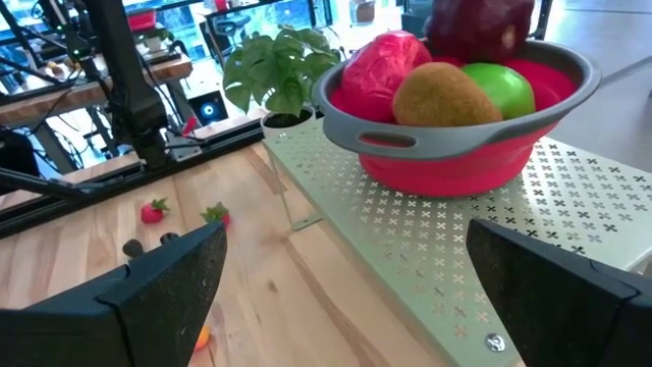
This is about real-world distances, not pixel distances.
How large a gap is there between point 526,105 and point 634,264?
0.119 metres

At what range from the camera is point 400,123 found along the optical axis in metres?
0.233

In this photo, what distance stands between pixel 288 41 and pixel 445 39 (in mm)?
246

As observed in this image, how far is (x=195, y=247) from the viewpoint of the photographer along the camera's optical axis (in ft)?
0.276

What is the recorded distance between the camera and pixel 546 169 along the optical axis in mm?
266

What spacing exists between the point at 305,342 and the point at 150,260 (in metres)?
0.286

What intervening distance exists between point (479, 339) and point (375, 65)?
0.199 metres

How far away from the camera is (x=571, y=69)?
0.804 ft

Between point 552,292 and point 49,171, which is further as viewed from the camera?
point 49,171

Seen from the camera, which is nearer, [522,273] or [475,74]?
[522,273]

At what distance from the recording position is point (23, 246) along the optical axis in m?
0.526

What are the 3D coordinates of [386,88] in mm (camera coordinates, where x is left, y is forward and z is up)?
(-49, 259, 72)

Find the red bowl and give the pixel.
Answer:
(479, 153)

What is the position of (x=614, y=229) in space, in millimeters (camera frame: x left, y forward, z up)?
(-183, 207, -31)

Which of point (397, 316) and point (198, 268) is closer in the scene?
point (198, 268)

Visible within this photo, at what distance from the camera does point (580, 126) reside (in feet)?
6.953

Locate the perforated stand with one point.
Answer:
(428, 240)

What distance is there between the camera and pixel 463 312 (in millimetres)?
180

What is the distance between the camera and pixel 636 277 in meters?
0.067
